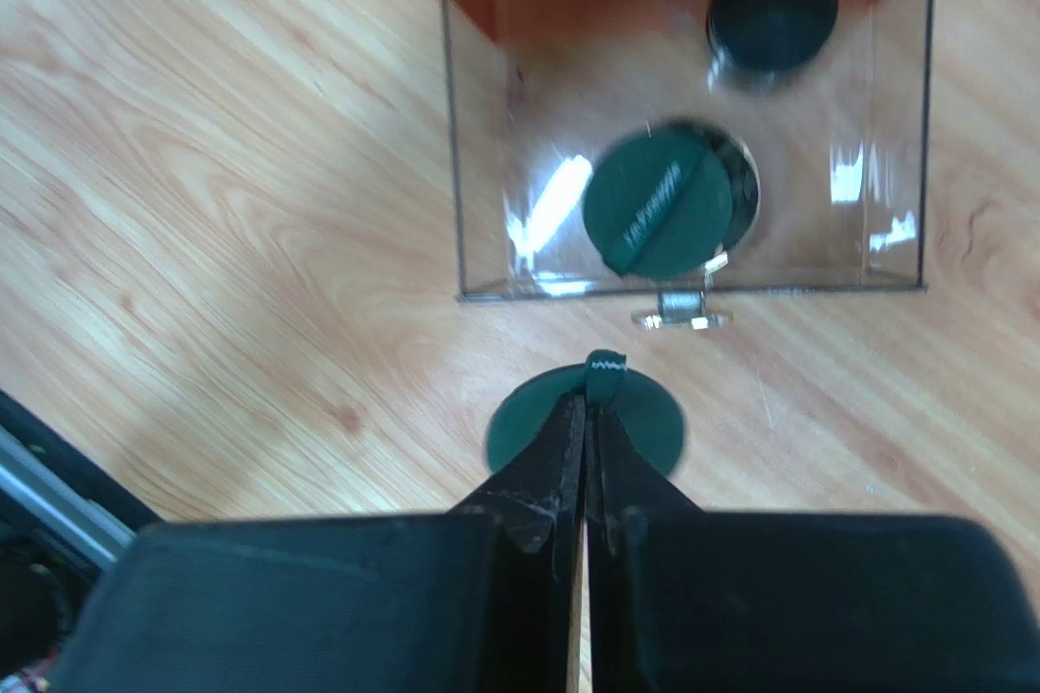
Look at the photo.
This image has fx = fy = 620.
Input: In terms of width, is the dark green round compact located at [669, 203] smaller than 4.2 cm?
a. Yes b. No
Output: b.
Input: What should the robot do to move the dark green round compact located at [669, 203] to where the black round compact located at [767, 32] is? Give the distances along the camera's left/right, up/down and forward/back.
a. 4.2 cm left, then 7.3 cm down, then 2.8 cm forward b. 4.2 cm left, then 7.3 cm up, then 2.8 cm forward c. 4.2 cm right, then 7.3 cm up, then 2.8 cm forward d. 4.2 cm right, then 7.3 cm down, then 2.8 cm forward
Output: c.
